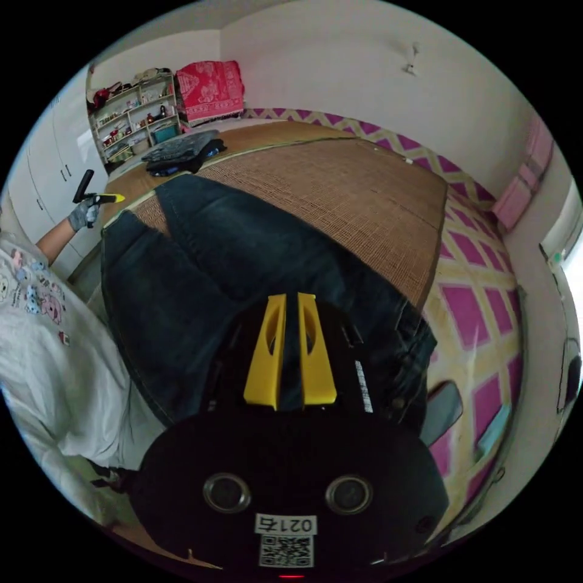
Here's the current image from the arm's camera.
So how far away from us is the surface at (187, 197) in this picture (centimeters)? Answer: Approximately 56.1 cm
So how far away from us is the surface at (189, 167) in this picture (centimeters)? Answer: Approximately 68.4 cm
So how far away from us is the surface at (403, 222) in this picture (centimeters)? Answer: Approximately 56.4 cm
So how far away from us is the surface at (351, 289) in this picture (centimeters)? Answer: Approximately 36.7 cm
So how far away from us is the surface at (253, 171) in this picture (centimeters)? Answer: Approximately 68.3 cm
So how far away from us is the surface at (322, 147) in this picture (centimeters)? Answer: Approximately 96.5 cm
